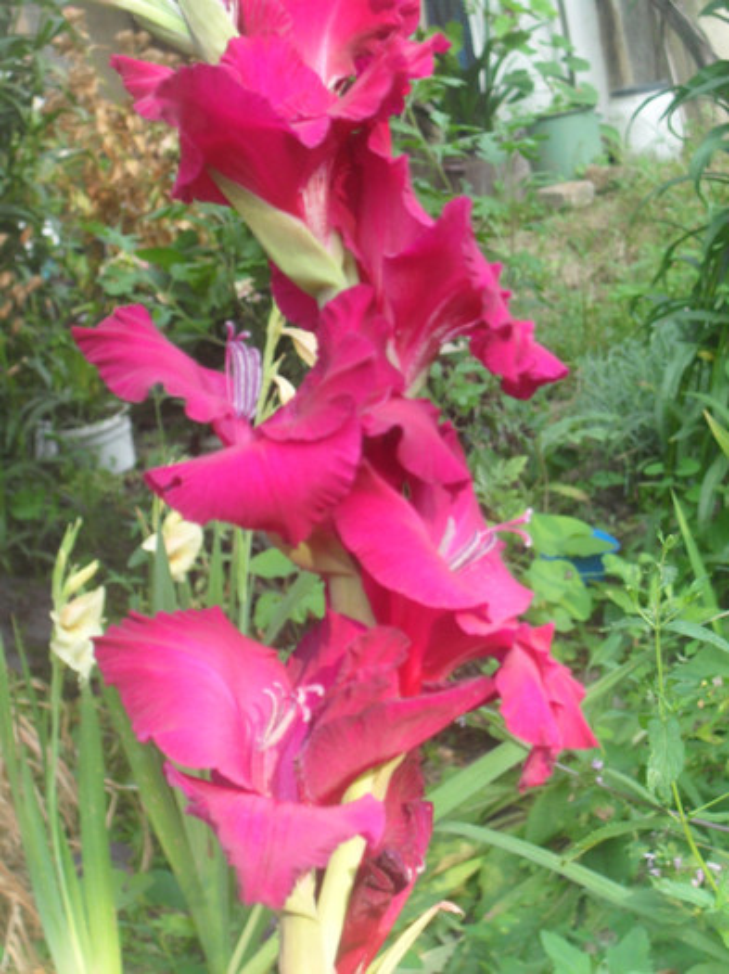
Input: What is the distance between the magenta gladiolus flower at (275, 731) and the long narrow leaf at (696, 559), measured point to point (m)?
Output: Somewhere around 0.559 m.
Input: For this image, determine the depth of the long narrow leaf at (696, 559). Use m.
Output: I'd say 1.132 m.
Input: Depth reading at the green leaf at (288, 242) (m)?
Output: 0.631 m or so.
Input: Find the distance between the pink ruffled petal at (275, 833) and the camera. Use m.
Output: The depth is 0.571 m.
